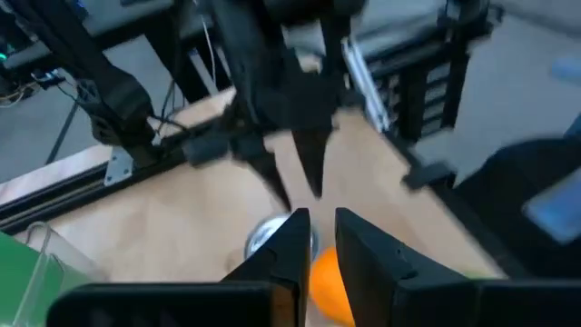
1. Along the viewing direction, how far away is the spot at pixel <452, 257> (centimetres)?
29.7 cm
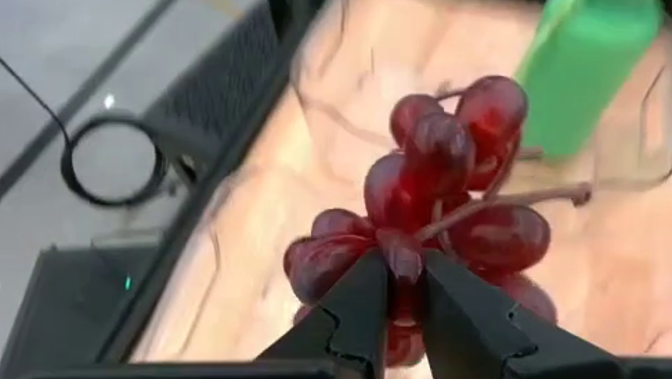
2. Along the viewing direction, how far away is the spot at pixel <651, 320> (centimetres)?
30.8 cm
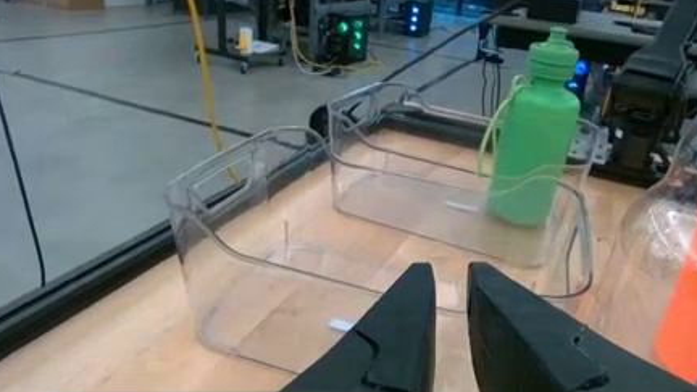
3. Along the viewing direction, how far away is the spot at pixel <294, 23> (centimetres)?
460.4 cm
